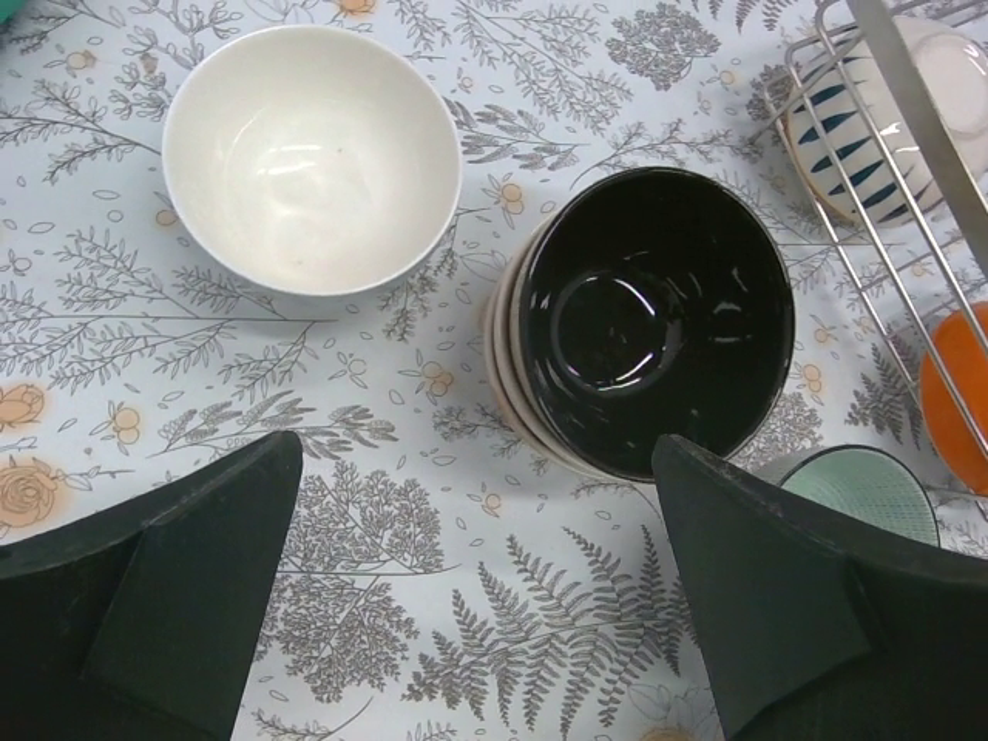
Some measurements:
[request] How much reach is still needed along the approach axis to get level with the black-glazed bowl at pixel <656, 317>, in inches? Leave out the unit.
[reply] 4.2
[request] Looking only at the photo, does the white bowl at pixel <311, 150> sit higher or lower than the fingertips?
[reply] higher
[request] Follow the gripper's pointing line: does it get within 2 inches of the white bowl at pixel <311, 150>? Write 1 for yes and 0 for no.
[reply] 0
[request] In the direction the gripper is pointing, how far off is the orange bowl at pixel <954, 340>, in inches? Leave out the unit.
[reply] 5.5
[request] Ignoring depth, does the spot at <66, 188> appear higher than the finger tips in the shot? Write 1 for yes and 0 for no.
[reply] 1
